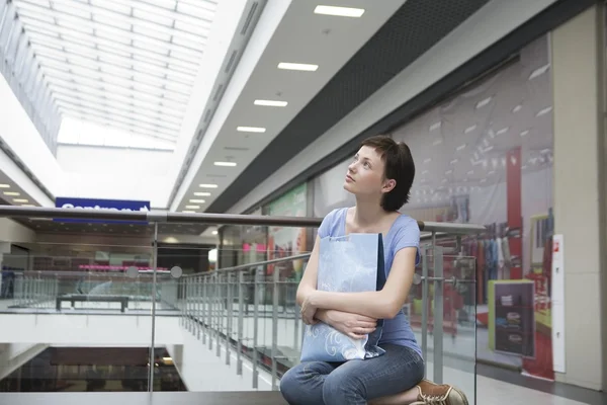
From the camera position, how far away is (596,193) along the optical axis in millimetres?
6105

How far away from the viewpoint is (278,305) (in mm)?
4777

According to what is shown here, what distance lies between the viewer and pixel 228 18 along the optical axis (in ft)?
34.1

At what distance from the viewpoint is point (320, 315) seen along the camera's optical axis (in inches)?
87.4

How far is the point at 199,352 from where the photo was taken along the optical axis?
455cm

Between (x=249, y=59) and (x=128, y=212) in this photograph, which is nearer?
(x=128, y=212)

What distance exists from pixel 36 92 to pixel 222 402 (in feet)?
74.4

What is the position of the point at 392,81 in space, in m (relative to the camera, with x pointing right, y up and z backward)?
(1.40, 1.92, -10.70)

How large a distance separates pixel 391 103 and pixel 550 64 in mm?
4079

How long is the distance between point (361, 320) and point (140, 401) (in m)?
1.29

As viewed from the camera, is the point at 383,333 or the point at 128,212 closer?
the point at 383,333

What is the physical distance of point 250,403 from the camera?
278cm

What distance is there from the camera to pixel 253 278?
4.84 meters

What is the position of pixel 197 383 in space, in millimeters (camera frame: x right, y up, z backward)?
(-717, -1225, -4578)

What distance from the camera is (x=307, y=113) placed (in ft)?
41.7

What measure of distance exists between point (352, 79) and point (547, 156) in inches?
170

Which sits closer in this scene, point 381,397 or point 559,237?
point 381,397

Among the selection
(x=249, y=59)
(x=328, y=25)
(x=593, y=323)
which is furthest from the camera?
(x=249, y=59)

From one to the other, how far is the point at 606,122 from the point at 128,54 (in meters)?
14.5

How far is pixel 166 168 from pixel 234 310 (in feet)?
109

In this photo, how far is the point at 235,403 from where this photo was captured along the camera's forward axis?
2.78 meters

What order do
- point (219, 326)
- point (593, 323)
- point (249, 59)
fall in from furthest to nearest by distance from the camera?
point (249, 59) > point (593, 323) > point (219, 326)

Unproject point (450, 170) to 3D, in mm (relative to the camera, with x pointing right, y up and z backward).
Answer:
(1979, 429, -9078)
